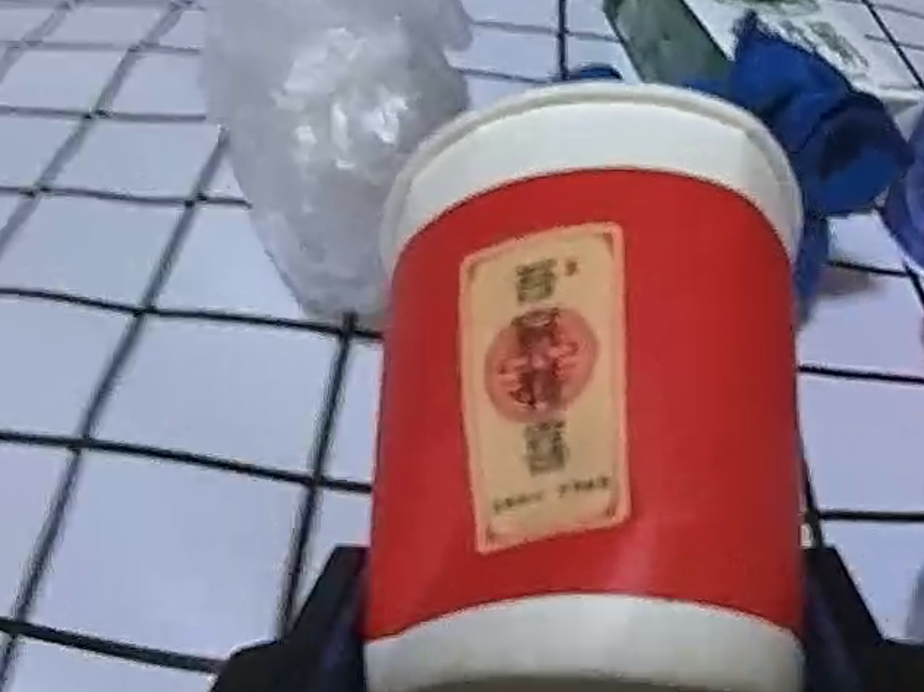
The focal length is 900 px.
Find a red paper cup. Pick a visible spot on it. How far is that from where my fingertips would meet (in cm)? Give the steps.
Where the fingertips would meet: pixel (576, 566), depth ≈ 13.1 cm
Red paper cup: pixel (585, 533), depth ≈ 9.1 cm
Forward = object depth - fingertip depth = 9.1 - 13.1 = -4.0 cm
Right of the fingertips ≈ 0.1 cm
Down from the fingertips ≈ -1.4 cm
Straight-line distance = sqrt(forward^2 + right^2 + down^2) = sqrt((-4.0)^2 + 0.1^2 + (-1.4)^2) = 4.2 cm
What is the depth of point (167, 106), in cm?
23.0
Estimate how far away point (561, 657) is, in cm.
8.4
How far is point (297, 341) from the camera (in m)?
0.175
